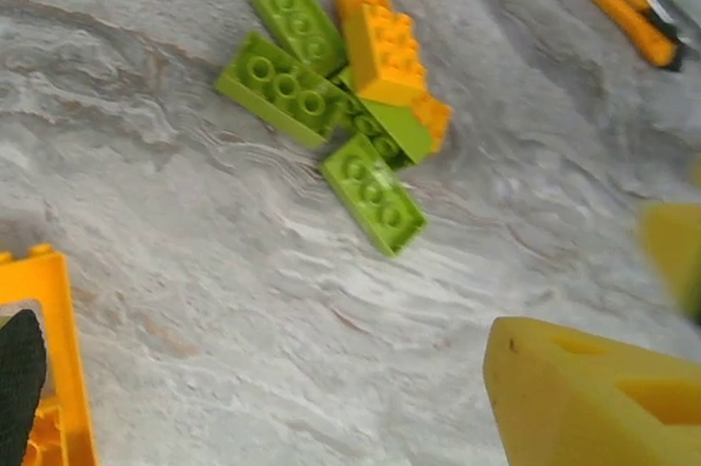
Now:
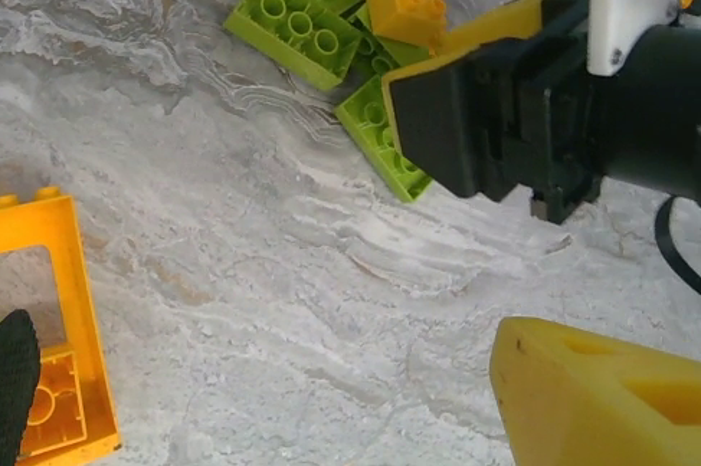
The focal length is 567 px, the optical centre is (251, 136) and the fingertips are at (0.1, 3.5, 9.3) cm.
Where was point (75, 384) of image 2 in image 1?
[61, 438]
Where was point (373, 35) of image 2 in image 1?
[356, 96]
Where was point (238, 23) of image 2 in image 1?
[227, 85]
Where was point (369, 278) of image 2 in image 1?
[352, 331]
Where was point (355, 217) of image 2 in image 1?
[338, 271]
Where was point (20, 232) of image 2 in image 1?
[14, 287]
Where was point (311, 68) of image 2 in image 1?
[297, 127]
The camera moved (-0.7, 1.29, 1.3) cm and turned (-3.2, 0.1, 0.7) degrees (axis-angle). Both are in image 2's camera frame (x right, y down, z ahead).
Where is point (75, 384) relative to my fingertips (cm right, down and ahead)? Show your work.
Same point in image 1: (61, 438)
Lens distortion: small, but the point shifts too little to triangulate reliably
Estimated depth ~ 20.4 cm
Right of the camera = (x - centre x) * depth / focal length = (75 - 251) * 20.4 / 567 = -6.3 cm
Down from the camera = (y - centre y) * depth / focal length = (384 - 136) * 20.4 / 567 = 8.9 cm
Offset = (right, down, depth) - fingertips = (-6.3, 8.9, 20.4) - (0.1, 3.5, 9.3) = (-6.4, 5.4, 11.1) cm
Between the fingers? no
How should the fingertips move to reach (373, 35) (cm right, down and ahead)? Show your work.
Same point in image 1: (356, 96)
Lens distortion: small
Corrected for the turn = (356, 96) rotated by (3.2, -0.1, -0.7) degrees = (355, 63)
Shift in y = 63 - 35 = 28 px
Pixels from centre = 63 - 136 = -73 px
Depth = (focal length * move down - pixels from centre * move ahead) / shift = (567 * 1.29 - (-73) * 1.3) / 28 = (731.43 - (-94.9)) / 28 = 826.33 / 28 = 29.5 cm
Right of the camera = (x - centre x) * depth / focal length = (373 - 251) * 29.5 / 567 = 6.3 cm
Down from the camera = (y - centre y) * depth / focal length = (35 - 136) * 29.5 / 567 = -5.3 cm
Offset = (right, down, depth) - fingertips = (6.3, -5.3, 29.5) - (0.1, 3.5, 9.3) = (6.2, -8.8, 20.2) cm
Between the fingers? no
